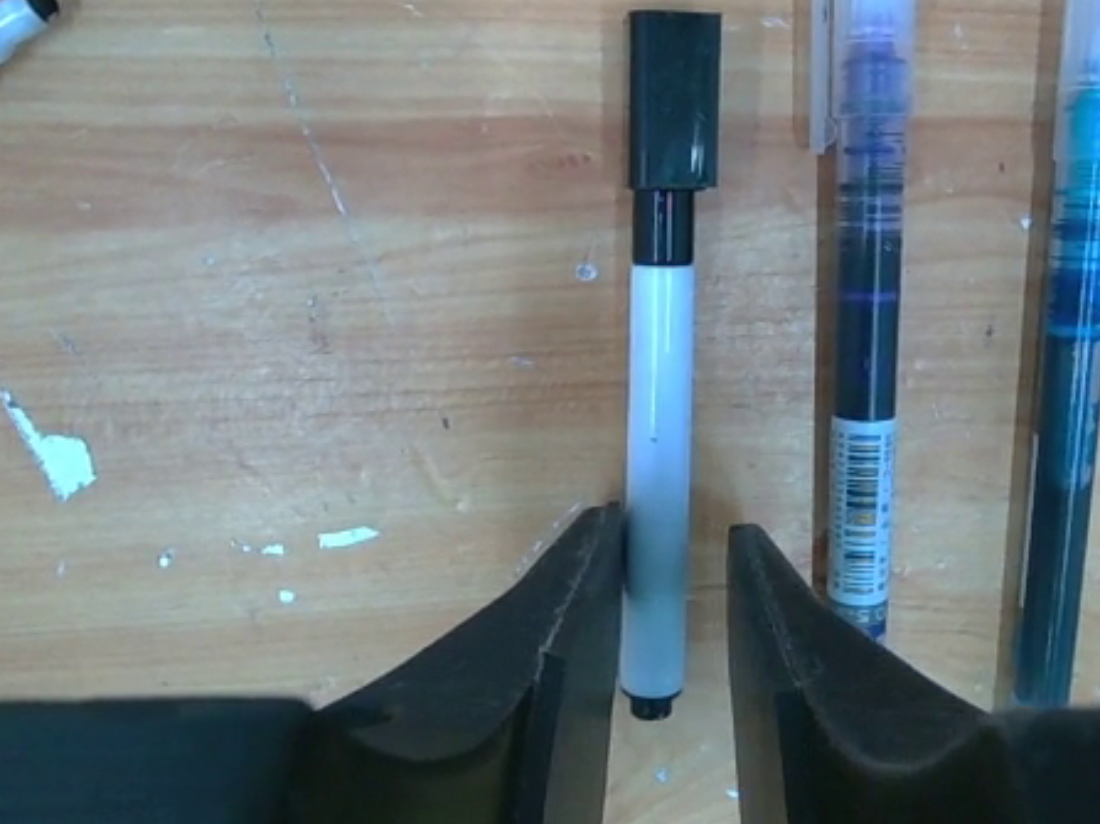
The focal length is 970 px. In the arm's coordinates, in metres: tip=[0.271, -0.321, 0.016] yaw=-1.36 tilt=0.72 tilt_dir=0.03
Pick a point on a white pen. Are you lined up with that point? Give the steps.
White pen: at (658, 439)
Spot straight below the gripper: (667, 539)
Offset right in the picture: about -0.003 m
Offset up in the picture: about 0.017 m
Picture right, in the arm's axes = (cos(yaw), sin(yaw)) = (cos(-1.36), sin(-1.36)) = (0.209, -0.978)
Picture up, in the arm's axes = (-sin(yaw), cos(yaw)) = (0.978, 0.209)
Move = offset right * picture right + offset up * picture up = -0.003 * (0.209, -0.978) + 0.017 * (0.978, 0.209) = (0.016, 0.006) m
Target = tip + move = (0.271, -0.321) + (0.016, 0.006) = (0.287, -0.315) m
Length of the move = sqrt(0.016^2 + 0.006^2) = 0.017 m
Lined up (within 0.02 m)? 0.017 < 0.02, so yes
